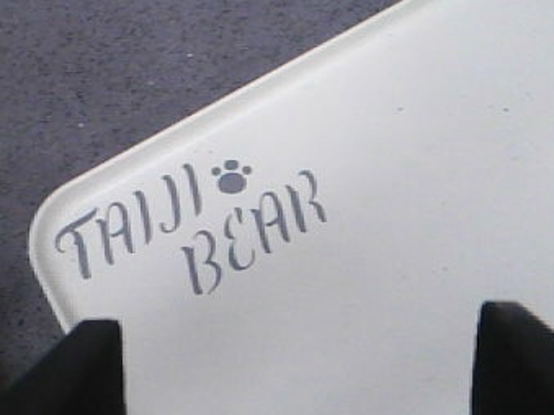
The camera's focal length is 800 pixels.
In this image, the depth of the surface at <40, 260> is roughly 40.7cm.
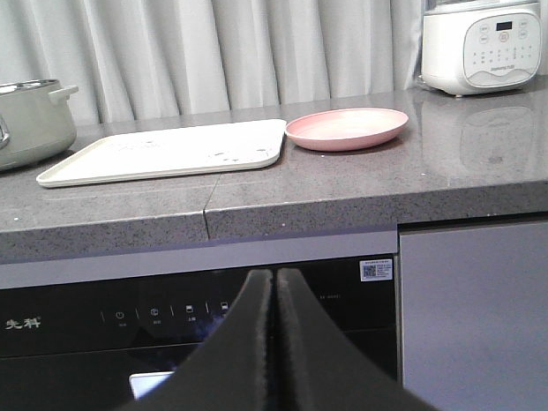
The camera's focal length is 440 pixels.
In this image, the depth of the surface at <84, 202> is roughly 59.2cm.
